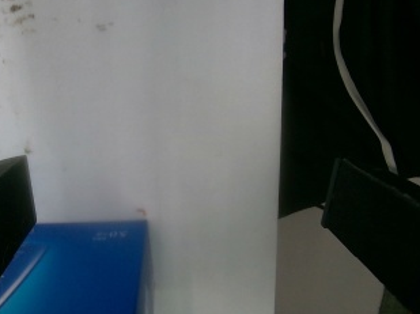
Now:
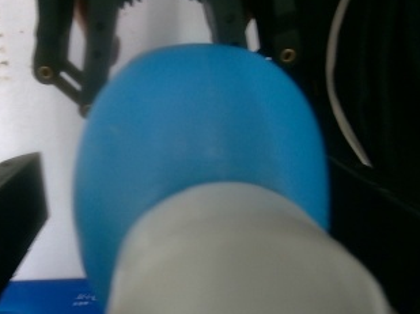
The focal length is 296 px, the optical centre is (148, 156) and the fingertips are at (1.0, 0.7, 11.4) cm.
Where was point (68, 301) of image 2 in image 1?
[88, 236]
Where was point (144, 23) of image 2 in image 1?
out of view
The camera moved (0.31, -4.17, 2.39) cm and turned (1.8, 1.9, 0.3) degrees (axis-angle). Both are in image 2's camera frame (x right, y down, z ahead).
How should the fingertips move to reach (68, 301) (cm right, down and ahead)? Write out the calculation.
In image 1: (88, 236)
Lens distortion: small
Without the rotation = (88, 236) rotated by (-1.8, -1.9, -0.3) degrees = (78, 247)
Parallax in y = 247 − 301 = -54 px
Pixels from centre = 247 − 156 = 91 px
Depth = (focal length × move down − pixels from centre × move ahead) / parallax = (296 × (-4.17) − 91 × 2.39) / (-54) = (-1234.32 − 217.49) / (-54) = -1451.81 / (-54) = 26.9 cm
Right of the camera = (x − centre x) × depth / focal length = (68 − 148) × 26.9 / 296 = -7.3 cm
Down from the camera = (y − centre y) × depth / focal length = (301 − 156) × 26.9 / 296 = 13.2 cm
From the fingertips = (right, down, depth) − fingertips = (-7.3, 13.2, 26.9) − (1.0, 0.7, 11.4) = (-8.3, 12.5, 15.5) cm
Between the fingers? no
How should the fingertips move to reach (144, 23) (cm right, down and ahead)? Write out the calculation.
In image 1: out of view, so can't triangulate
Estimated depth ≈ 23.5 cm
Right of the camera = (x − centre x) × depth / focal length = (144 − 148) × 23.5 / 296 = -0.3 cm
Down from the camera = (y − centre y) × depth / focal length = (23 − 156) × 23.5 / 296 = -10.6 cm
From the fingertips = (right, down, depth) − fingertips = (-0.3, -10.6, 23.5) − (1.0, 0.7, 11.4) = (-1.3, -11.3, 12.1) cm
Between the fingers? no
